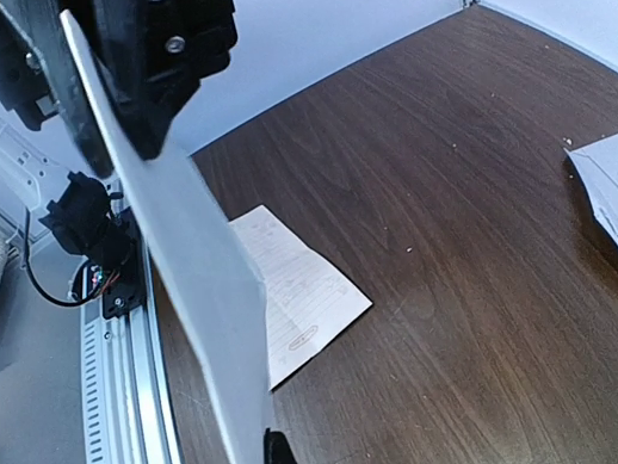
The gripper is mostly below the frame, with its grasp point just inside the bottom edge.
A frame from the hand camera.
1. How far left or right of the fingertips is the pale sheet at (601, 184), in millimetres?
355 millimetres to the right.
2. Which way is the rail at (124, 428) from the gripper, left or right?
Left!
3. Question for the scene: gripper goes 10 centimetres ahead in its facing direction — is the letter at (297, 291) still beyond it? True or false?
true
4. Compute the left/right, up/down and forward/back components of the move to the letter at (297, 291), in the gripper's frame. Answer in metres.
Shift 0.039 metres to the right, 0.124 metres down and 0.279 metres forward.
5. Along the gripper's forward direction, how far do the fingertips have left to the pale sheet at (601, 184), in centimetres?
Roughly 24.2 centimetres.
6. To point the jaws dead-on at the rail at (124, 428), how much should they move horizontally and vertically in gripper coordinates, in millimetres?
To line the gripper up with the rail at (124, 428) in its own frame, it should move 145 millimetres to the left and 265 millimetres down.
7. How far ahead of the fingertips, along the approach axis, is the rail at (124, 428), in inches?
Around 8.4 inches to go.
